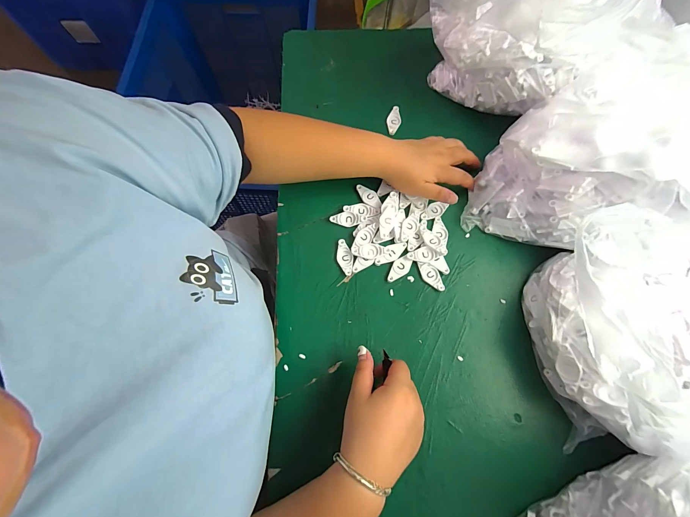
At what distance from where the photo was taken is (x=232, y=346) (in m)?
0.25

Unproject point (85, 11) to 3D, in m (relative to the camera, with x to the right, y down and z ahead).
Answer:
(-1.205, -1.150, 1.382)

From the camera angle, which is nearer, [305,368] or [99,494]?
[99,494]

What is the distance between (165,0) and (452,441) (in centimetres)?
153.4

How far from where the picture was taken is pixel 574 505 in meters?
0.30

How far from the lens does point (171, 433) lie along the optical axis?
0.20 meters

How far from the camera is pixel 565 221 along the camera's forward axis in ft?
1.20

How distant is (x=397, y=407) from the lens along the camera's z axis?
0.988 ft

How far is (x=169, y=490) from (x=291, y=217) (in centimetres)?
34.2

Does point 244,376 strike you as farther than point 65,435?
Yes

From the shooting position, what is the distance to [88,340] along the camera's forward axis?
0.625 ft

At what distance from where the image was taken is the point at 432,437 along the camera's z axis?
1.188 feet

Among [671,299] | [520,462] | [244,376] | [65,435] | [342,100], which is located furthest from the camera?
[342,100]

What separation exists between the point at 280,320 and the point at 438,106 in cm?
60.2

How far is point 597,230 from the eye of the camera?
0.25 metres

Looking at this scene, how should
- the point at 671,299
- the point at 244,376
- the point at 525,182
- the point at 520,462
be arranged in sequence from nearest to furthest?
the point at 244,376
the point at 671,299
the point at 520,462
the point at 525,182

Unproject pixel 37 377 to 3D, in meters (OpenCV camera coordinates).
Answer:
(-0.177, 0.069, 0.172)

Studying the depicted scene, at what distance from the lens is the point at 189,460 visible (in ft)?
0.69

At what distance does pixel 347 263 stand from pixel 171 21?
4.294 ft

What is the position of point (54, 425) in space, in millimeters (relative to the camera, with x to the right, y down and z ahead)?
(-166, 95, 170)

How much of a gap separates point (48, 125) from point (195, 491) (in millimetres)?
259

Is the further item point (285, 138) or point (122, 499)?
point (285, 138)

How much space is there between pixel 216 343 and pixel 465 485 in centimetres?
33.1
